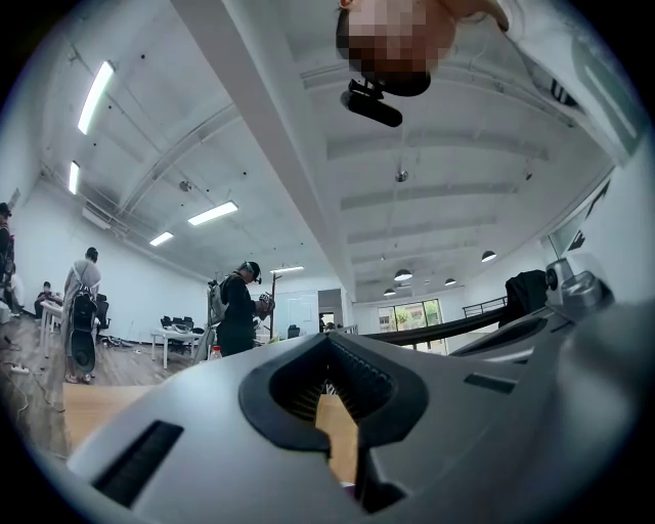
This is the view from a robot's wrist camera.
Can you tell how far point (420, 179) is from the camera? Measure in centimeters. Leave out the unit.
262

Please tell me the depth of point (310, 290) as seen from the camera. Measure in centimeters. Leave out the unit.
546

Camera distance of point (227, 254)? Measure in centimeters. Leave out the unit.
495

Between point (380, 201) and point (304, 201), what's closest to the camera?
point (304, 201)

